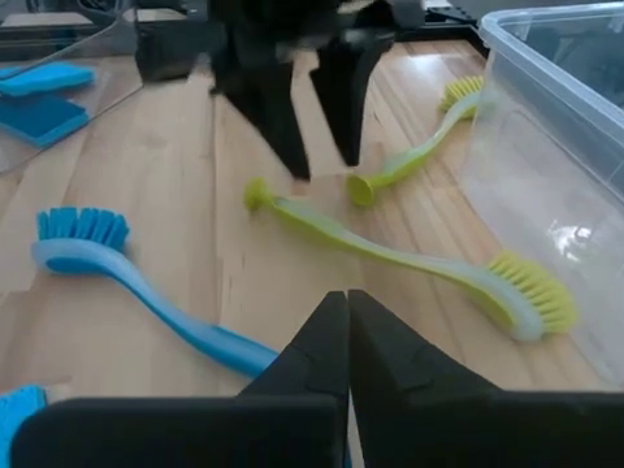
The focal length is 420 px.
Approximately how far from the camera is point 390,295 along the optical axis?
12.39 inches

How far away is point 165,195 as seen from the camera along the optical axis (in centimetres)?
38.6

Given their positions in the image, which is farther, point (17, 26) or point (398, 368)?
point (17, 26)

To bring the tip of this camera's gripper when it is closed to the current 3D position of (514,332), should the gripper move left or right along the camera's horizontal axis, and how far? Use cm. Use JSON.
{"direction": "right", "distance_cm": 12.6}

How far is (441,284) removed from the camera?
32.4cm

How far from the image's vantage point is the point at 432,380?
0.203 ft

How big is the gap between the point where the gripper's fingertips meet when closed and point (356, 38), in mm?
204

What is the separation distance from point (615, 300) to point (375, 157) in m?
0.245

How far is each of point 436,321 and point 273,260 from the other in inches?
5.14

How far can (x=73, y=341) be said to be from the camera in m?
0.280

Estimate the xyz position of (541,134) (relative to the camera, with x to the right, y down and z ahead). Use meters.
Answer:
(0.156, -0.068, 0.287)

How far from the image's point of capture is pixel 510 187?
33.6 centimetres

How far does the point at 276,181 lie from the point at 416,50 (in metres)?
0.368

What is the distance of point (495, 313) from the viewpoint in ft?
0.952

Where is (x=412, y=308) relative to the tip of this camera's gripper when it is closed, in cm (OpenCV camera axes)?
(6.4, 3.5, 19.8)

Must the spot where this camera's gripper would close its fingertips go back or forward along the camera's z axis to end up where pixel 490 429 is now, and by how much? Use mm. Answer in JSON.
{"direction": "back", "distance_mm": 70}

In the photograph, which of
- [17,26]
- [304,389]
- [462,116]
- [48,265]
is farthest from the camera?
[17,26]

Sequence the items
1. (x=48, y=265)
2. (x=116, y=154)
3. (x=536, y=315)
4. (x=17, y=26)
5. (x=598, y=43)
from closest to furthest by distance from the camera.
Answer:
(x=536, y=315), (x=48, y=265), (x=598, y=43), (x=116, y=154), (x=17, y=26)

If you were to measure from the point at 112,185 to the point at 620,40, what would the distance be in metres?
0.464

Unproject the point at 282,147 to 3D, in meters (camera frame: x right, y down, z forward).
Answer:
(-0.018, -0.052, 0.253)

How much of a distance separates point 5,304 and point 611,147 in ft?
1.325

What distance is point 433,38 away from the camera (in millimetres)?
652

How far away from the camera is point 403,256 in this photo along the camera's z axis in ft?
1.049

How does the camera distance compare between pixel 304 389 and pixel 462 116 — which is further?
pixel 462 116

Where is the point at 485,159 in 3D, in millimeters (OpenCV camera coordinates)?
(148, -64, 360)

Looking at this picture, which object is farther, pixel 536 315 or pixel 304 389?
pixel 536 315

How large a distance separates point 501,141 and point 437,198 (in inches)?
3.11
